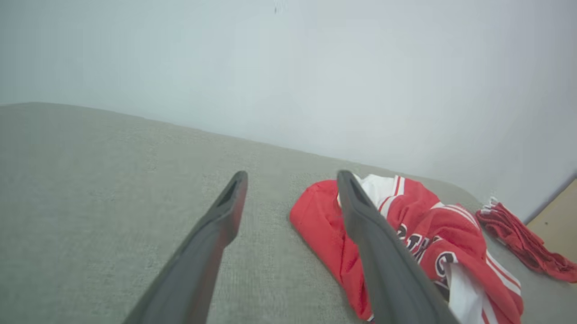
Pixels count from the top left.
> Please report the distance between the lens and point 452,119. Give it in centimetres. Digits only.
67.4
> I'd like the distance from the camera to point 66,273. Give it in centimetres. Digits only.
16.2
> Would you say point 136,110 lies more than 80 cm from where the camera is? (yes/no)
No.
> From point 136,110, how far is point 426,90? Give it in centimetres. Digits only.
78.5
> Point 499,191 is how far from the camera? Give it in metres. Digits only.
0.877
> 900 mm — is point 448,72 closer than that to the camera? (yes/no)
Yes.
